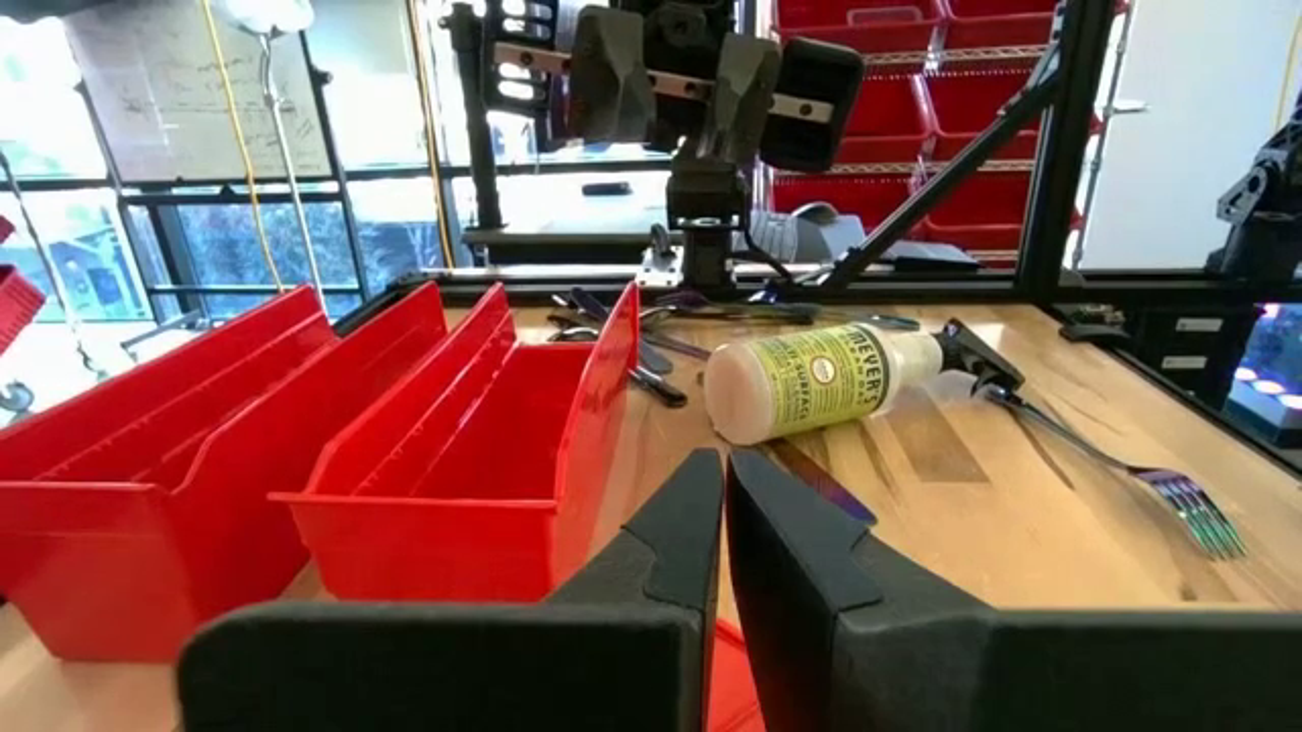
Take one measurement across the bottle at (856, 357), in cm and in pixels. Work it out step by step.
Physical size ≈ 6.6 cm
Edge pixels: (849, 323), (868, 412)
Size in pixels = √((868 − 849)² + (412 − 323)²) = 91 px
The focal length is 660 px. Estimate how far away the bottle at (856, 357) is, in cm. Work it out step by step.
Depth = focal length × physical size ÷ size in pixels = 660 × 6.6 ÷ 91 = 47.9 cm
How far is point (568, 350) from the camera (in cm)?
51.2
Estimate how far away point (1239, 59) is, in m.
2.499
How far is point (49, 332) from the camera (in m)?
3.291
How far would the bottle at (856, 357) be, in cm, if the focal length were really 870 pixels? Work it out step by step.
Depth = focal length × physical size ÷ size in pixels = 870 × 6.6 ÷ 91 = 63.1 cm
